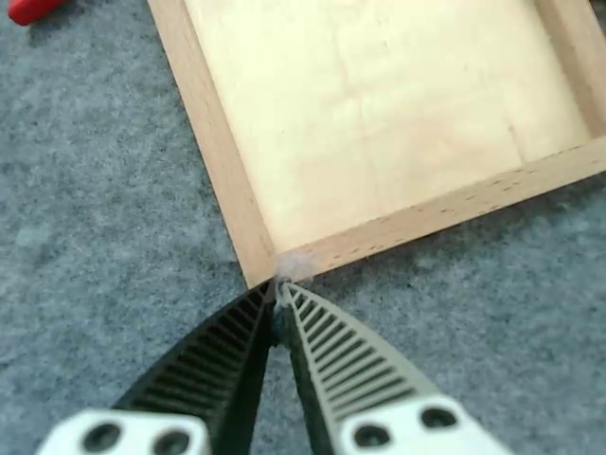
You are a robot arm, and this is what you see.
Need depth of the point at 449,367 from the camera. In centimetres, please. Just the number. 12.6
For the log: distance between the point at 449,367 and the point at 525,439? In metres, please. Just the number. 0.029
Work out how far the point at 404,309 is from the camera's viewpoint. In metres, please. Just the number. 0.129
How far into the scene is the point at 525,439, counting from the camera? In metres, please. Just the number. 0.123
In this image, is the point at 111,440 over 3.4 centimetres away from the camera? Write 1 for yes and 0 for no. 1
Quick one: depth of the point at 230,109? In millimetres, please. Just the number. 134
